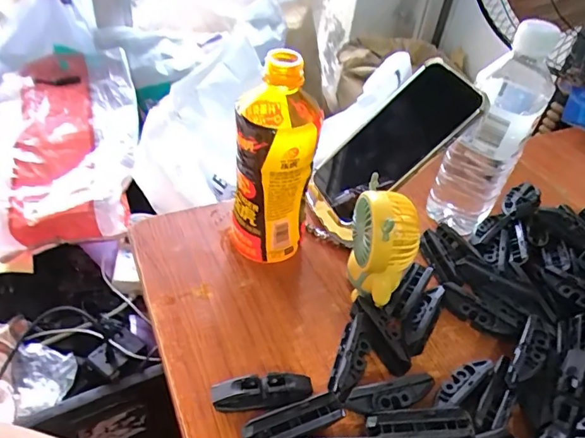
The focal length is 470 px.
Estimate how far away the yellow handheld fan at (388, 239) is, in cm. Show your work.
Edges: (390, 190), (377, 306)
Real size ≈ 9.8 cm
Size in pixels = √((390 - 377)² + (306 - 190)²) = 117 px
Depth = focal length · real size / size in pixels = 470 · 9.8 / 117 = 39.4 cm
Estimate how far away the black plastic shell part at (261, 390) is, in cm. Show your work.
Edges: (211, 397), (312, 386)
Real size ≈ 7.4 cm
Size in pixels = √((312 - 211)² + (397 - 386)²) = 102 px
Depth = focal length · real size / size in pixels = 470 · 7.4 / 102 = 34.1 cm
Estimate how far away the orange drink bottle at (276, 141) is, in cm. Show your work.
Edges: (282, 47), (273, 263)
Real size ≈ 18.8 cm
Size in pixels = √((282 - 273)² + (263 - 47)²) = 216 px
Depth = focal length · real size / size in pixels = 470 · 18.8 / 216 = 40.9 cm
